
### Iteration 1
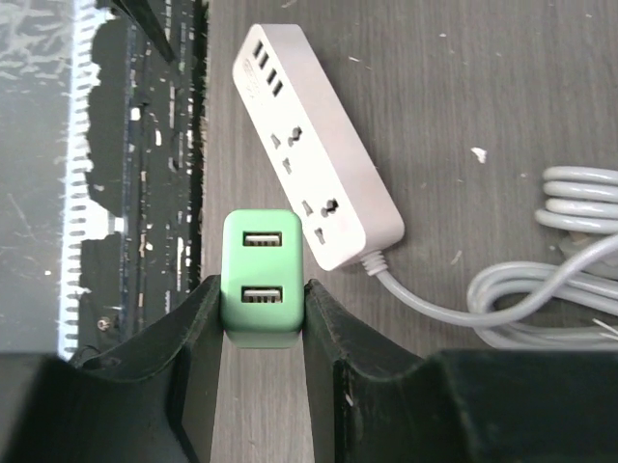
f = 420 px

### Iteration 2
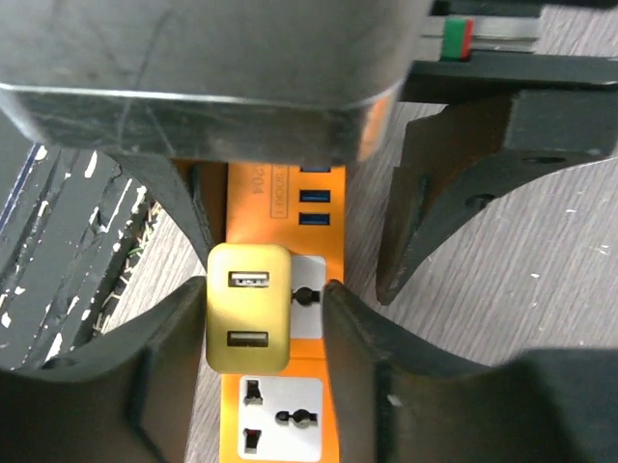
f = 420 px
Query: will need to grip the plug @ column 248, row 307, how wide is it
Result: approx. 25 mm
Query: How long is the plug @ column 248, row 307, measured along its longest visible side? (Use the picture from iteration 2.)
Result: approx. 39 mm
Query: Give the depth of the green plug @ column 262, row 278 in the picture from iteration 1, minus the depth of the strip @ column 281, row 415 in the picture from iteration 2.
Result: -40 mm
